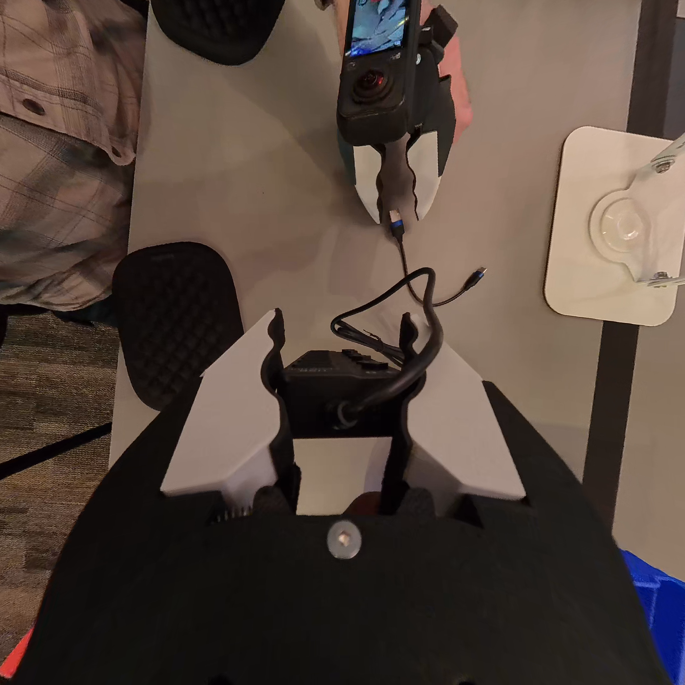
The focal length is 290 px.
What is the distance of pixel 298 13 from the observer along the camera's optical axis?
0.330m

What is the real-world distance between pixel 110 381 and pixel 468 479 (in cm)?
130.9

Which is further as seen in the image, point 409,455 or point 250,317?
point 250,317

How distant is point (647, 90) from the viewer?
35.2 cm

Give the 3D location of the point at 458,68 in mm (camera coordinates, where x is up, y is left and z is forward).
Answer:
(226, -96, 237)

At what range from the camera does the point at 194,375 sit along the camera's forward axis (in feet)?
1.031

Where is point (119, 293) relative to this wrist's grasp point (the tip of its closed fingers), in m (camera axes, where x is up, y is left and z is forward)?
(0.038, 0.239, 0.156)

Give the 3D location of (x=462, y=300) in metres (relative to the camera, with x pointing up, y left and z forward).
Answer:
(0.051, -0.145, 0.347)

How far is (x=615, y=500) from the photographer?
0.361m

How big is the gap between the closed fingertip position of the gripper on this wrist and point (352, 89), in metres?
0.132

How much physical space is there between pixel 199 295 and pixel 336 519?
0.314 meters

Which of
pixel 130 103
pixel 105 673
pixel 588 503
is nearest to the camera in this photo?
pixel 105 673

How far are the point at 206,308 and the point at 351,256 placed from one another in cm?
17.4

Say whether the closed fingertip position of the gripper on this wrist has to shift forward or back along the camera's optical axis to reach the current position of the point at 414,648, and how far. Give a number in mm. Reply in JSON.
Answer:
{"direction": "back", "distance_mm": 114}

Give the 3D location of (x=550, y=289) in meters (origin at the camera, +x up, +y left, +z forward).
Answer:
(0.065, -0.252, 0.348)

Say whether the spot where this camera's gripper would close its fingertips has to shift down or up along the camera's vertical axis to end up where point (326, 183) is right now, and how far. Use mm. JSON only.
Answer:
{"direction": "up", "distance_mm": 171}

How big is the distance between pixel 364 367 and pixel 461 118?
275mm

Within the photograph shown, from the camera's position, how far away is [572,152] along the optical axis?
34.5 cm

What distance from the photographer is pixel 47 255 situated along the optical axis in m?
0.337

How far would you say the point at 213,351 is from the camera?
1.033 ft

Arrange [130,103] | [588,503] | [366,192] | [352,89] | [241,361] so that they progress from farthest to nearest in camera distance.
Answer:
[130,103], [366,192], [352,89], [241,361], [588,503]

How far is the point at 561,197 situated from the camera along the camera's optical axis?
345mm

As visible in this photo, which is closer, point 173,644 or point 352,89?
point 173,644

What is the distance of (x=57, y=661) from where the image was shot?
4.0 cm

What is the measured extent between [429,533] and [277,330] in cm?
9.2

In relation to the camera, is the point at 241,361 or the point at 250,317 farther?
the point at 250,317

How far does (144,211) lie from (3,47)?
136 millimetres
